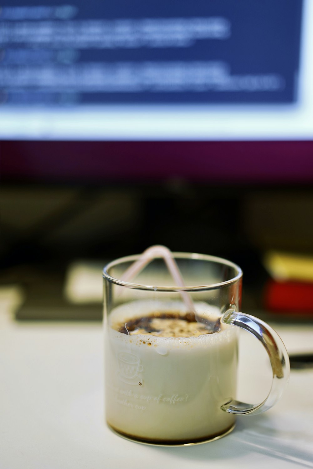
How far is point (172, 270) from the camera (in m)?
0.32
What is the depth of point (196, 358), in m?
0.26
